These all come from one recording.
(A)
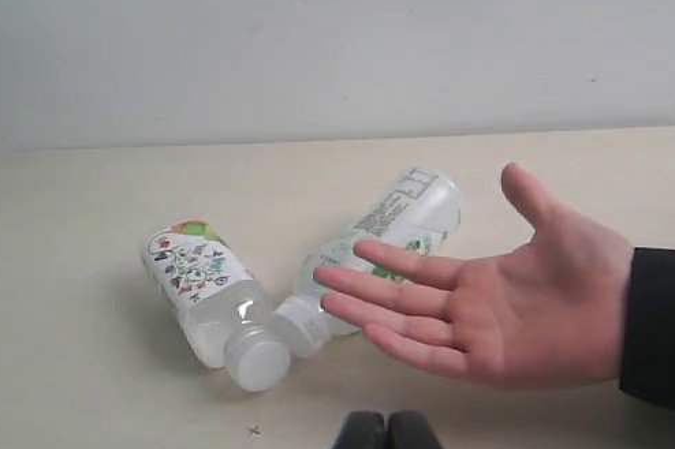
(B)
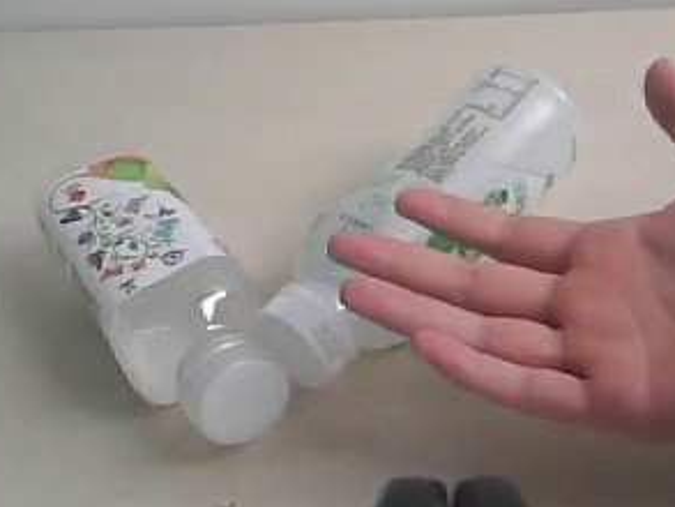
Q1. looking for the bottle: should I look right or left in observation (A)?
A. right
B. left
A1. B

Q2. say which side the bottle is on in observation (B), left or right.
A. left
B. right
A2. A

